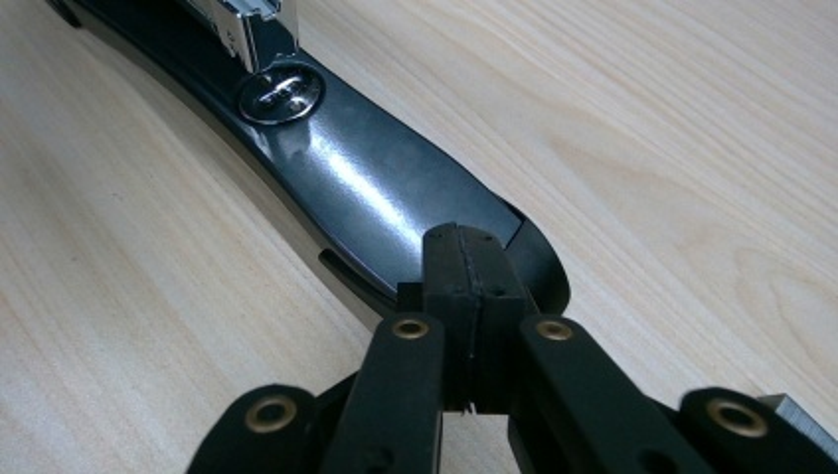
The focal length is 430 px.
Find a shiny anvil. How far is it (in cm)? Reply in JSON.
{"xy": [279, 93], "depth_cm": 13.3}
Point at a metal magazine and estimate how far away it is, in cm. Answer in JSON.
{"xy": [244, 24], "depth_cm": 11.7}
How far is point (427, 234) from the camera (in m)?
0.098
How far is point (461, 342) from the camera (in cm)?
7.5
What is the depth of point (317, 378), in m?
0.113
